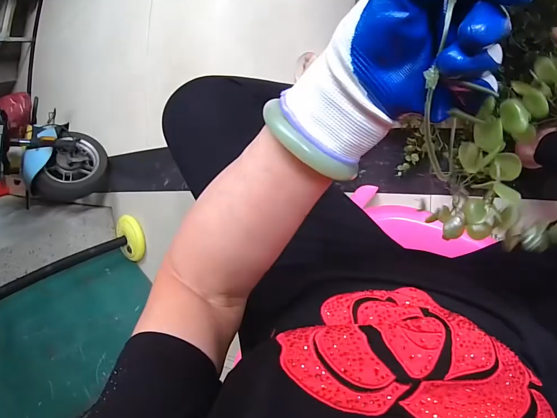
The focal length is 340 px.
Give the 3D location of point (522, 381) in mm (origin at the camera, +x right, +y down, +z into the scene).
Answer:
(157, 120, 164)

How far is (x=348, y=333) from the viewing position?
21.3 centimetres

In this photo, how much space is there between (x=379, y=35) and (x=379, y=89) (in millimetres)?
30

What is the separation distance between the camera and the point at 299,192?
22.7cm

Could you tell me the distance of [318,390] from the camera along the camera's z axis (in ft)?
0.56

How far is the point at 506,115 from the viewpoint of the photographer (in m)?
0.16

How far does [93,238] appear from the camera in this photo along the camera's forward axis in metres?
1.36

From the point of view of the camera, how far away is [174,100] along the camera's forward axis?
423 mm

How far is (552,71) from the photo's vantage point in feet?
0.51

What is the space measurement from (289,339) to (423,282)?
7.34 inches

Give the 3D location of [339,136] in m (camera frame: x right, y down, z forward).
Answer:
(0.035, -0.042, 0.194)

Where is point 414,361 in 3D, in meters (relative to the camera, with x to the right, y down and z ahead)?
(0.082, 0.098, 0.189)

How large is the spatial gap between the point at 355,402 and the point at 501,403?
0.10m

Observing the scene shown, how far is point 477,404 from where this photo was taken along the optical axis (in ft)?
0.52

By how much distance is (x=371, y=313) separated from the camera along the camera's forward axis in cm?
25.2

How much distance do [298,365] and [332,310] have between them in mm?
98
